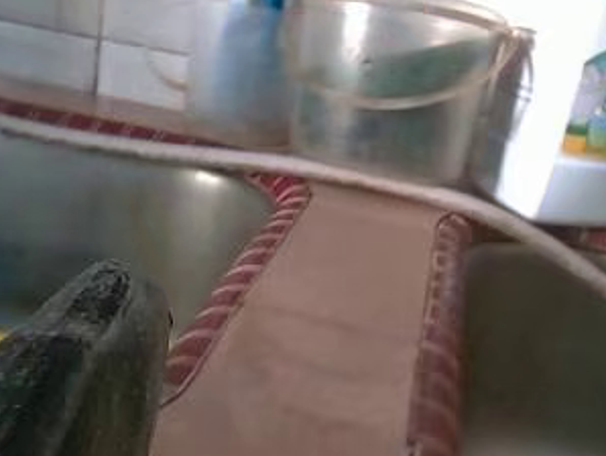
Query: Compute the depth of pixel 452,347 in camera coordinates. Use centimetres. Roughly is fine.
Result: 28 cm
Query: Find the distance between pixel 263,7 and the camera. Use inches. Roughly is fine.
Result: 18 in
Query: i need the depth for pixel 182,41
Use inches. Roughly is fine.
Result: 21 in
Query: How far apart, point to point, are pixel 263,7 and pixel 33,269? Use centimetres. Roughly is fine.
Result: 21 cm
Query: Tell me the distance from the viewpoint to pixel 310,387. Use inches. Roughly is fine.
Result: 9 in
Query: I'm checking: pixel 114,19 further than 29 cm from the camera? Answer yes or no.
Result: yes
